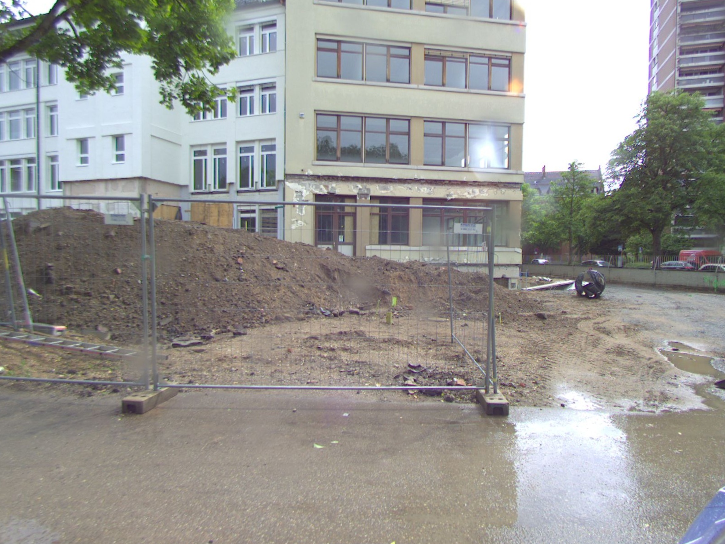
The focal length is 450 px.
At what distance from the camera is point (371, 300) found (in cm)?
1335

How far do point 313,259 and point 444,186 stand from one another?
43.8ft

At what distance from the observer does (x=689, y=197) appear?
28.8m

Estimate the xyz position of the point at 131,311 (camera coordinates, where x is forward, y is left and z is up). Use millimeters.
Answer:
(8749, 4413, -731)

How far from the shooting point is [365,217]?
24.0 meters

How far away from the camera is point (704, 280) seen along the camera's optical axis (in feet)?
77.9

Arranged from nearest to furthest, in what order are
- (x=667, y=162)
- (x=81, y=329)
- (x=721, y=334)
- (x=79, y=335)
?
(x=79, y=335) < (x=81, y=329) < (x=721, y=334) < (x=667, y=162)

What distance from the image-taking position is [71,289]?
896 centimetres

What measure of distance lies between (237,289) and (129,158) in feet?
77.6

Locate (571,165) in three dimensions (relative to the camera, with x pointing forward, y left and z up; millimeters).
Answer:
(41584, -19487, 9577)

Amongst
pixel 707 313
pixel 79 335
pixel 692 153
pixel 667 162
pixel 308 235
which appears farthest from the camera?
pixel 667 162

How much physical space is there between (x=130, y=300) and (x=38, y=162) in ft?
117

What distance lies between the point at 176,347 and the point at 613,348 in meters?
7.44

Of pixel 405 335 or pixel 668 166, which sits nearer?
pixel 405 335

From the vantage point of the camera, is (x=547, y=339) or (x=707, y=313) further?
(x=707, y=313)

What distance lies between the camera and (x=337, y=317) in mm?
10430

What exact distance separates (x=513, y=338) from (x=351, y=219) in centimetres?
1651

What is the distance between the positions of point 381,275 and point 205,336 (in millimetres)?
6515

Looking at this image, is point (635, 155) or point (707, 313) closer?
point (707, 313)

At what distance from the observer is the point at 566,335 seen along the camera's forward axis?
8.79 meters

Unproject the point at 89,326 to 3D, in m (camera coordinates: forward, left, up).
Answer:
(8.15, 4.86, -0.94)

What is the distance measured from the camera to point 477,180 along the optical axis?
24.9 m

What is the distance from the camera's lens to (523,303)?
45.0 feet
